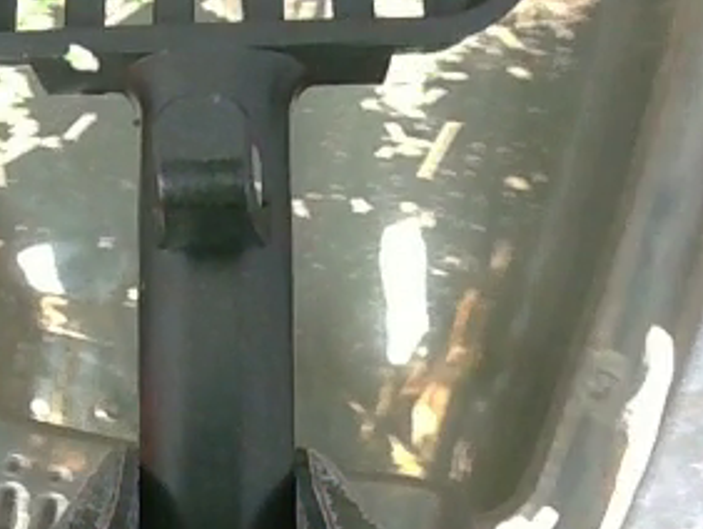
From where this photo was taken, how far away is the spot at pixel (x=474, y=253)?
283 mm
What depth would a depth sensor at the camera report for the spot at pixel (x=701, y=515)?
296 mm
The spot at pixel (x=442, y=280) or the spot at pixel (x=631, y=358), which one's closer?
The spot at pixel (x=631, y=358)
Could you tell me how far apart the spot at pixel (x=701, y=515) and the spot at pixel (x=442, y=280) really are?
105 mm
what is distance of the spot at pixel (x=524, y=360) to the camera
280 mm
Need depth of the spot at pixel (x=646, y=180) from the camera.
198 mm
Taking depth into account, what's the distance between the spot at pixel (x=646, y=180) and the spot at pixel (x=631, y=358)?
35 mm
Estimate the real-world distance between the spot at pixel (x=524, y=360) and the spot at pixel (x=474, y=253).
33 mm
